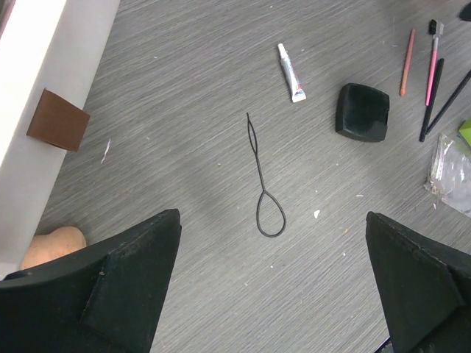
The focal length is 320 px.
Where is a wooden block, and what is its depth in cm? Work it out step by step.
Pixel: (59, 121)
Edge pixels: (51, 144), (67, 102)
Apparent span = √((67 - 51)² + (144 - 102)²) = 45 px
True span ≈ 2.0 cm
Distance = focal length × true span / apparent span = 320 × 2.0 / 45 = 14.2 cm
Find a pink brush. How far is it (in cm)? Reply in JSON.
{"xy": [436, 27], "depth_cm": 46.8}
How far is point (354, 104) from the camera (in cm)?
39.2
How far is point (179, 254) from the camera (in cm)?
33.3
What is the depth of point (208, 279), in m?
0.342
